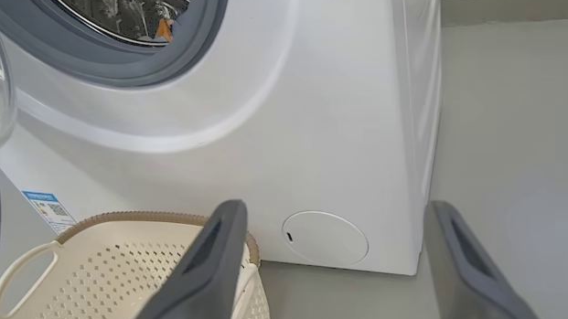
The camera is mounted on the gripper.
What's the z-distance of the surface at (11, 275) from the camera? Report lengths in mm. Maybe 495 millimeters.
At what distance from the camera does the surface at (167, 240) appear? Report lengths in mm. Roughly 548 millimeters.
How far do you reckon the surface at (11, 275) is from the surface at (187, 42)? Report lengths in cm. Around 31.8 centimeters, point to point.
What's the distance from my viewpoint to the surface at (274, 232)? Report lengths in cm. It's about 52.4 centimeters away.
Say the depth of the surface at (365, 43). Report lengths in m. Estimated at 0.330 meters.
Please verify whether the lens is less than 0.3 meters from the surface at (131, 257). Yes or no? No.
